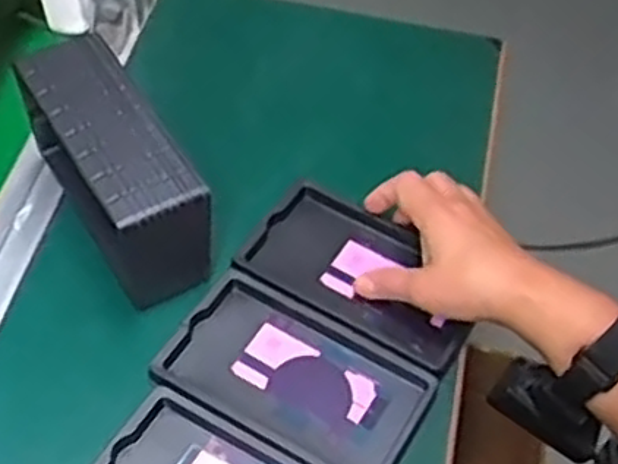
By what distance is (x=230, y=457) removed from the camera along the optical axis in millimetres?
542

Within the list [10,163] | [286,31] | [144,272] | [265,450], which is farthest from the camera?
[286,31]

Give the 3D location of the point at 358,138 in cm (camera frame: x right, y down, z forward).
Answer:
(4.1, -7.7, 75.1)

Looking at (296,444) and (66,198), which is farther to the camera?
(66,198)

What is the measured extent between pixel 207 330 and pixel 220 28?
28.8 centimetres

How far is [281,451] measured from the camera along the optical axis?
53.1 centimetres

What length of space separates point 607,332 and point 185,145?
1.168 ft

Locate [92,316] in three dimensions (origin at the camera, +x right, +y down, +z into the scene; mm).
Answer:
(-142, 56, 601)

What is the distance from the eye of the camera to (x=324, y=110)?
0.751 m

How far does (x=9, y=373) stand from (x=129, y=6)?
1.045 ft

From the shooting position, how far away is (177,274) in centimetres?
60.0

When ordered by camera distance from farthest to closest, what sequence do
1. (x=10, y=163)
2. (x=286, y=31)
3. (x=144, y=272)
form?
(x=286, y=31)
(x=10, y=163)
(x=144, y=272)

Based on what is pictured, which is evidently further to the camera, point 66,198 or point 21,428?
point 66,198

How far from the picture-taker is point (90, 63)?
59.6cm

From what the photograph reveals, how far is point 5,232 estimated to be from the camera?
2.088 feet

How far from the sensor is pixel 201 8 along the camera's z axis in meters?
0.781

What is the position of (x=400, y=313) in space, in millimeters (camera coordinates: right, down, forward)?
(61, 55, 603)

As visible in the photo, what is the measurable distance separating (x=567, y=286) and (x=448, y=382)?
100 millimetres

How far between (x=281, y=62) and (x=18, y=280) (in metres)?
0.274

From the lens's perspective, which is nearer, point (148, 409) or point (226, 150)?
point (148, 409)

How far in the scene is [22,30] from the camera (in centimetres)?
80.5

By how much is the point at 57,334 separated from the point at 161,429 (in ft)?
0.327

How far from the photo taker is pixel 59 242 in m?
0.636
